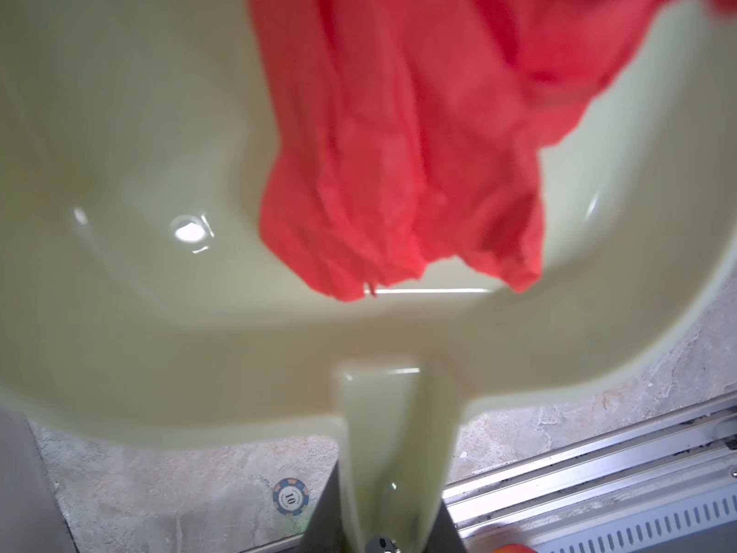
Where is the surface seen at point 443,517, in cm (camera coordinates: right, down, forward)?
(1.7, 5.0, 6.5)

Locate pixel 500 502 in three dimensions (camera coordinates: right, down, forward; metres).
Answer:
(0.150, 0.239, 0.334)

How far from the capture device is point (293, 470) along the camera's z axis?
0.335 meters

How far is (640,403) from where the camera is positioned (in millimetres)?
336

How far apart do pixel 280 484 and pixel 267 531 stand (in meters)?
0.054

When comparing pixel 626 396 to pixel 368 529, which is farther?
pixel 626 396

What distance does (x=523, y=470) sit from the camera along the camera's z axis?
334mm

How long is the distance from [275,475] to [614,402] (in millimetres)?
389

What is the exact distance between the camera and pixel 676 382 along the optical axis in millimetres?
336

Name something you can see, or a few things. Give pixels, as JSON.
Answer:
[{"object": "red paper scrap", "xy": [401, 143]}, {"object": "pale green dustpan", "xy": [114, 240]}]

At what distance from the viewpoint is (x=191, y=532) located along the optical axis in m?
0.336

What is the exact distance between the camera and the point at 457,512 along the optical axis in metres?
0.333

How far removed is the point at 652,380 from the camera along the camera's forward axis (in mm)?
336

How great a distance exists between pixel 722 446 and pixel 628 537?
0.144 m

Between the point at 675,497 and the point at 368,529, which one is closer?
the point at 368,529

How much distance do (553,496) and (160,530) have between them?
17.54 inches

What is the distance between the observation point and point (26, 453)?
0.337 m
